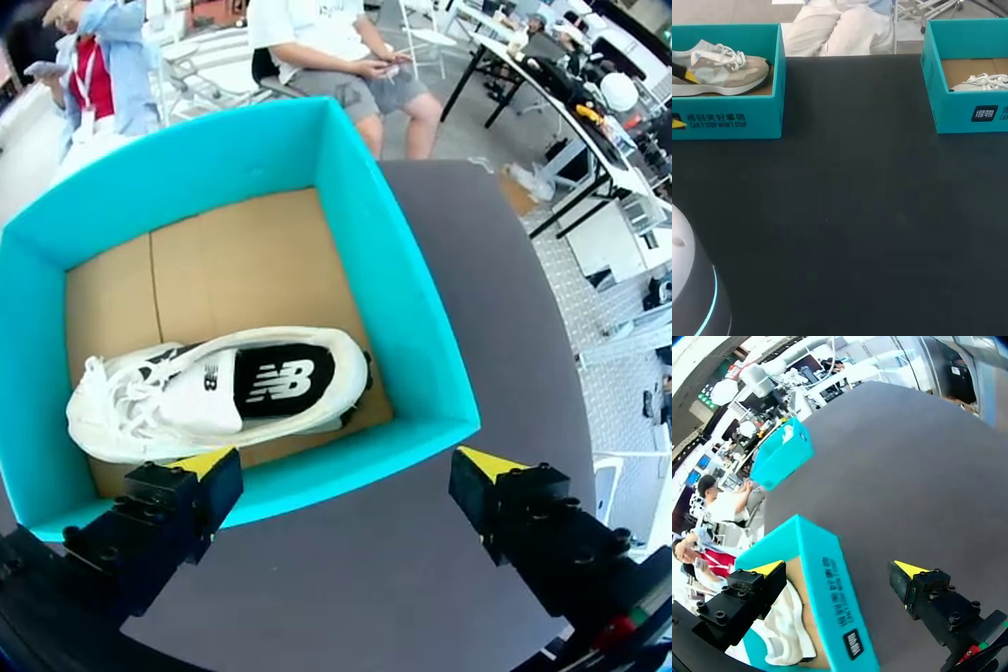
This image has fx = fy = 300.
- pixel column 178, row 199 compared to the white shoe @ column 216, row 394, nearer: the white shoe @ column 216, row 394
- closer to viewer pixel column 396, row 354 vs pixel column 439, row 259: pixel column 396, row 354
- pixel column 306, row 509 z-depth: 25.8 centimetres
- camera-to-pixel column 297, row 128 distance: 23.2 centimetres
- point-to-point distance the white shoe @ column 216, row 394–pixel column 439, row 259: 30.1 centimetres
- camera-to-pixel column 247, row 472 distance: 24.2 centimetres
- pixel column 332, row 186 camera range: 27.3 centimetres
